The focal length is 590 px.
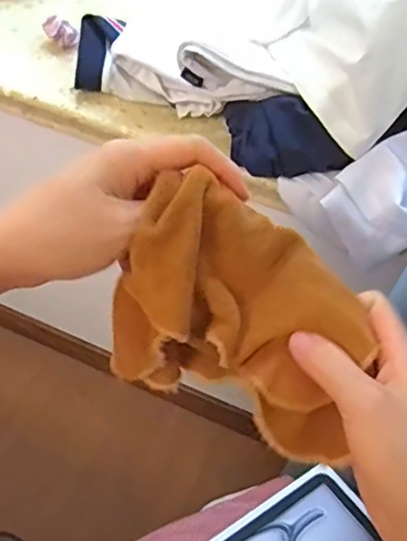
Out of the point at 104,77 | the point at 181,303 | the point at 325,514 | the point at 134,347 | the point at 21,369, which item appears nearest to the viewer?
the point at 181,303

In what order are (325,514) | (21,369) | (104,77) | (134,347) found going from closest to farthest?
(134,347) → (325,514) → (104,77) → (21,369)

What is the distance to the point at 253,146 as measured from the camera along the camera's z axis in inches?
22.75

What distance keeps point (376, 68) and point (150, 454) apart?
80.9 cm

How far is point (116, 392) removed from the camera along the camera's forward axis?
3.879ft

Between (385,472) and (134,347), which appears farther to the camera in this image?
(134,347)

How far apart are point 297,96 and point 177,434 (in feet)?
2.405

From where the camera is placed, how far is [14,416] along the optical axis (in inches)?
44.36

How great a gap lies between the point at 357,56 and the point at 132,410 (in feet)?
2.741

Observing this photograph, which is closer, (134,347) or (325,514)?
(134,347)

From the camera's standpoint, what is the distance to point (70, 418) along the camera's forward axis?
3.751ft

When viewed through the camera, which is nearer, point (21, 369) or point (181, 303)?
point (181, 303)

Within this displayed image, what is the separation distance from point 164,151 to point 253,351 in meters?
0.127

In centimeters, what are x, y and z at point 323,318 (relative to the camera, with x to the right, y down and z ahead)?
(6.9, 2.8, 34.0)

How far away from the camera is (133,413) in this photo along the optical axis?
3.776ft

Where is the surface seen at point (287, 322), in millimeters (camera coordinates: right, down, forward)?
(49, 31, 343)

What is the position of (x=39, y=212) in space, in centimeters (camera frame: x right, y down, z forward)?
(-8.6, -3.0, 31.3)

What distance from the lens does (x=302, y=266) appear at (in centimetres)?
35.6

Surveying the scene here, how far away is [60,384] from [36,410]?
0.073 m

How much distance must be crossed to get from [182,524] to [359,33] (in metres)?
0.486

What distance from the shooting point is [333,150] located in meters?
0.561

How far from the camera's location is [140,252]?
32.6cm

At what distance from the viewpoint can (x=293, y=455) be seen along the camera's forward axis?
0.356 meters
